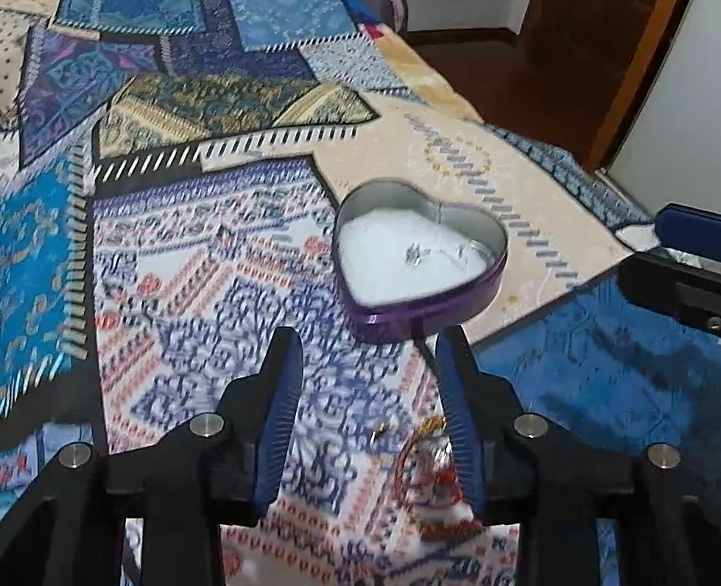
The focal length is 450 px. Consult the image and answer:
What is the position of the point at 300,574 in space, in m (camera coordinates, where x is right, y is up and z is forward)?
(-0.023, -0.110, 0.151)

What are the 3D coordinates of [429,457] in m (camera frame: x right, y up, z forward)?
(0.032, -0.078, 0.202)

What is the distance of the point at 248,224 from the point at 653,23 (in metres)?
1.162

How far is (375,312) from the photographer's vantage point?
0.718 ft

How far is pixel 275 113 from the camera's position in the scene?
34.8 centimetres

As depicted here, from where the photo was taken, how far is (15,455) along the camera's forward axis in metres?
0.153

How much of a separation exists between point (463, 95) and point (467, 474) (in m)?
1.769

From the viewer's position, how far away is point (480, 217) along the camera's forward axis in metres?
0.256

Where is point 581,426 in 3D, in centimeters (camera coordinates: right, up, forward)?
(11.1, -7.2, 20.6)

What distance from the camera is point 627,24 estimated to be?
1.338 m

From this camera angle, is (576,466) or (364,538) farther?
(364,538)

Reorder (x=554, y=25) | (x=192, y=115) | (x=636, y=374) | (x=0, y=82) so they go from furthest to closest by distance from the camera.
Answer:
(x=554, y=25) > (x=0, y=82) > (x=192, y=115) > (x=636, y=374)

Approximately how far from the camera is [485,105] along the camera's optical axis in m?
1.603

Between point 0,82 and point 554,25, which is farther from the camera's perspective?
point 554,25

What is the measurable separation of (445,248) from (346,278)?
6.2 centimetres

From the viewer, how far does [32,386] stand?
0.179 meters

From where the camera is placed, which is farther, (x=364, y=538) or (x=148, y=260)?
(x=148, y=260)

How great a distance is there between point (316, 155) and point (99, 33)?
1.546 feet

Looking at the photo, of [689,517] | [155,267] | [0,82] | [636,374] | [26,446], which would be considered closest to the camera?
[689,517]

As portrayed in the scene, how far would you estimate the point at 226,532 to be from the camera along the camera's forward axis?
0.156 meters

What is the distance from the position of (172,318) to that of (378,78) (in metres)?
0.505

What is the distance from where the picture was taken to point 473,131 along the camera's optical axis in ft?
1.204

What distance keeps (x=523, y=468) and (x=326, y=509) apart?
0.130 metres
